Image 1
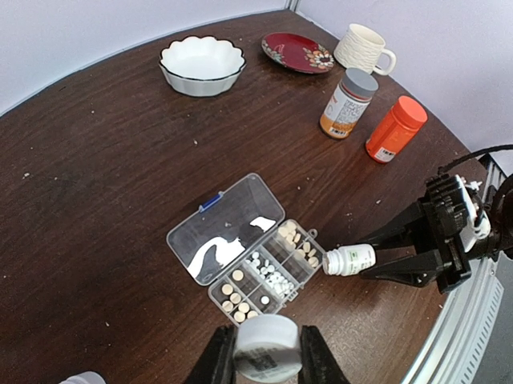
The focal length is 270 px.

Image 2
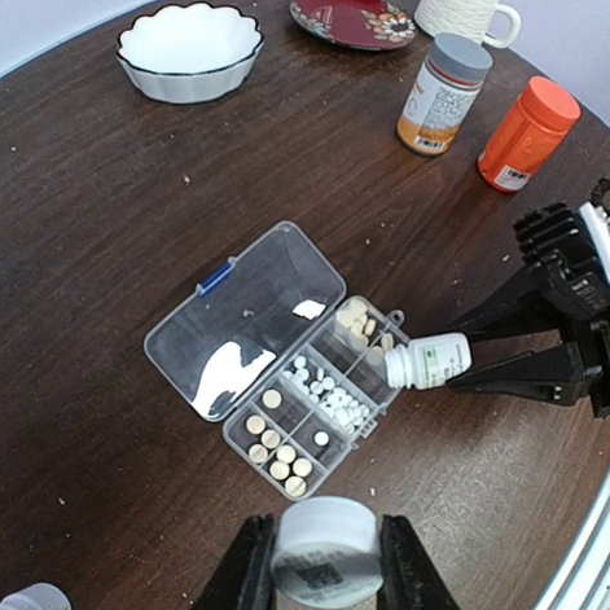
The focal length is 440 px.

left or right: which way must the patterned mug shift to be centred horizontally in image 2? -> left
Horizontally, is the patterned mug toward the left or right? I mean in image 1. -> right
